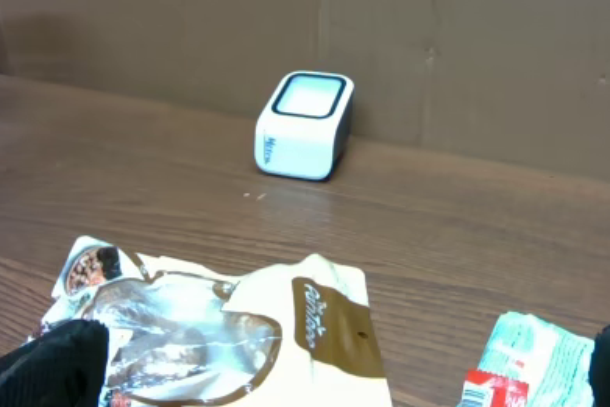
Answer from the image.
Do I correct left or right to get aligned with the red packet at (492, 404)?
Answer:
Right!
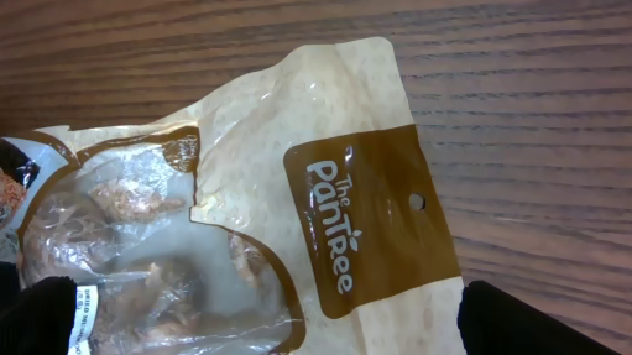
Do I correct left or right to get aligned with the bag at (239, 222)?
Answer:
Left!
